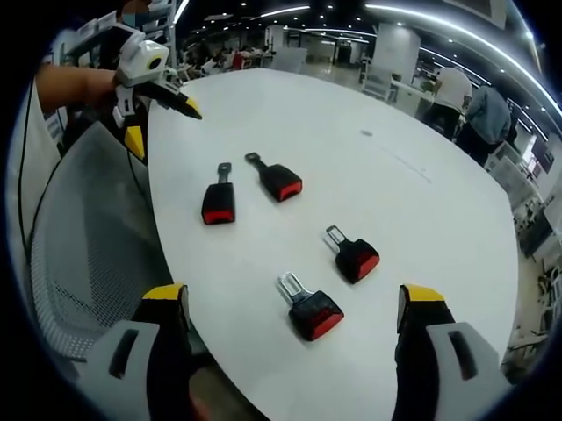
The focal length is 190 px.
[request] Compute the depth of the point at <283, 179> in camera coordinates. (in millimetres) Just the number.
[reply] 314
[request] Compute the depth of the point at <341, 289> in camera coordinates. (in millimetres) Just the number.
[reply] 224
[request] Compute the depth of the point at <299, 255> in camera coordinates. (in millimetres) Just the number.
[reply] 257
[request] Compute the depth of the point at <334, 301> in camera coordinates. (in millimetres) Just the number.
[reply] 214
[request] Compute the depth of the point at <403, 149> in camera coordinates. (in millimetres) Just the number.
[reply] 532
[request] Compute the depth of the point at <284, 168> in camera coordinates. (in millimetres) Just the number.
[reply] 335
